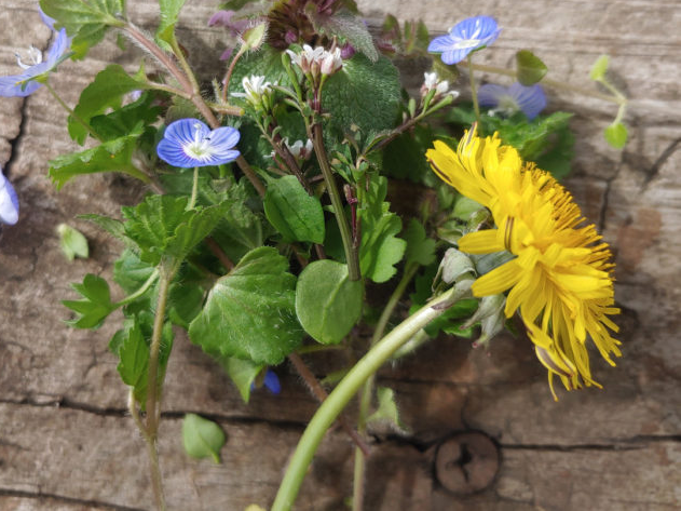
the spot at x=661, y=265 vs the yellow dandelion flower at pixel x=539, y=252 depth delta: 3.5 centimeters.
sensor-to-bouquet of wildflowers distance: 13.7 centimeters.
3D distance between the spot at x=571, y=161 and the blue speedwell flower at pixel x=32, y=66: 8.2 centimeters.
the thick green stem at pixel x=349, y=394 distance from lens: 13.5 centimeters.
